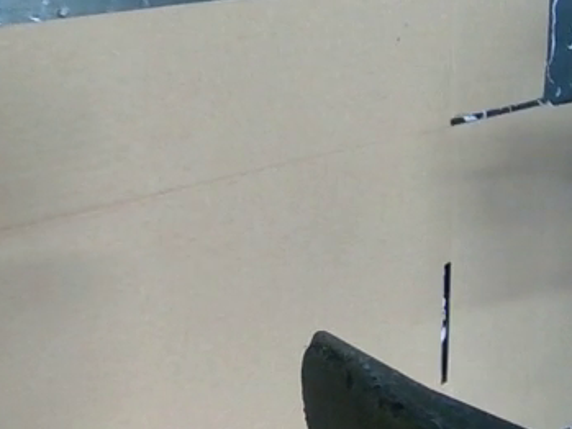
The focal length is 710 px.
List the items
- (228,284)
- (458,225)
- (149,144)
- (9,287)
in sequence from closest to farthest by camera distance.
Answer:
(9,287), (149,144), (228,284), (458,225)

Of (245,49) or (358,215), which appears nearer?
(245,49)

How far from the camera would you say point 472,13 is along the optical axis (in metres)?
0.32

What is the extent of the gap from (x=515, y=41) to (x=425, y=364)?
0.14 metres

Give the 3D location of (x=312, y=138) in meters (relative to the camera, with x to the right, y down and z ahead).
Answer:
(0.008, -0.028, 0.275)

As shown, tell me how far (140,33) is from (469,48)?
0.498 ft

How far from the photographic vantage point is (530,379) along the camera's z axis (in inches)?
15.51

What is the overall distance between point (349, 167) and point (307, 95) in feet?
0.12

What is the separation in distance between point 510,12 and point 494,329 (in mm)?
144

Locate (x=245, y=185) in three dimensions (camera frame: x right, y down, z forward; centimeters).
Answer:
(-1.5, -1.0, 26.0)

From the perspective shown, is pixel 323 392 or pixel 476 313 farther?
pixel 476 313

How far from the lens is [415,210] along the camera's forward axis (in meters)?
0.32

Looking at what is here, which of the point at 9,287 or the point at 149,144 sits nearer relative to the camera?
the point at 9,287

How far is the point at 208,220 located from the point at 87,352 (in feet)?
0.21

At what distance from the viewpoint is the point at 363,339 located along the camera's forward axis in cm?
31.2

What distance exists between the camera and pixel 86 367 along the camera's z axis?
232mm

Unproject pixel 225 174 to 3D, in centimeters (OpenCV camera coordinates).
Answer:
(-2.2, -1.4, 25.4)

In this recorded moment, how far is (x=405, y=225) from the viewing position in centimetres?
31.5

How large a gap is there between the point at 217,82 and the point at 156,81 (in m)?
0.02

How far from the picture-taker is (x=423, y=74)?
1.001ft

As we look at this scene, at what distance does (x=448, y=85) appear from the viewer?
0.32 meters

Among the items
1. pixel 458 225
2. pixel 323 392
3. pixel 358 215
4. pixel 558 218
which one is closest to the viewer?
pixel 323 392

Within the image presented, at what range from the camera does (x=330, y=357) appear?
13.5cm
